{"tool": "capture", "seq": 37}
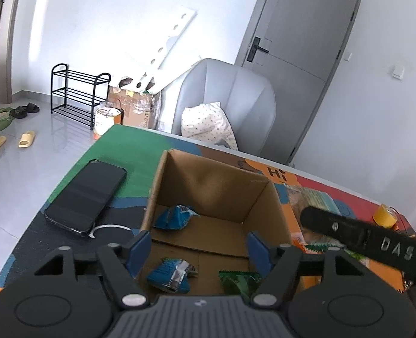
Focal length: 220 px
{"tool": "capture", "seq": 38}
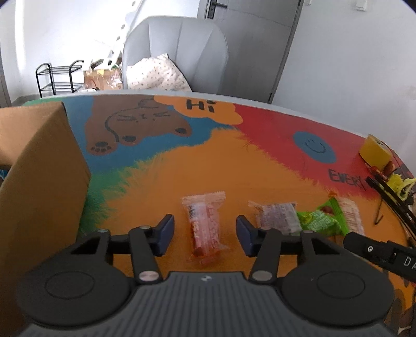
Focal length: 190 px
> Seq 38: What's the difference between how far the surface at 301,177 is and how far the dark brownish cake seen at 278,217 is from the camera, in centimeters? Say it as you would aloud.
Eight centimetres
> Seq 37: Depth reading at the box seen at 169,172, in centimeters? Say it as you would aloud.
Thirty centimetres
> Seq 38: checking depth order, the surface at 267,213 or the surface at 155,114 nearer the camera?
The surface at 267,213
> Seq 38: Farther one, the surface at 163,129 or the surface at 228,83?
The surface at 228,83
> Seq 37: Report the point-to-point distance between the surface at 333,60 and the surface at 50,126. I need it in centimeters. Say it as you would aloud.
Two hundred sixty-two centimetres
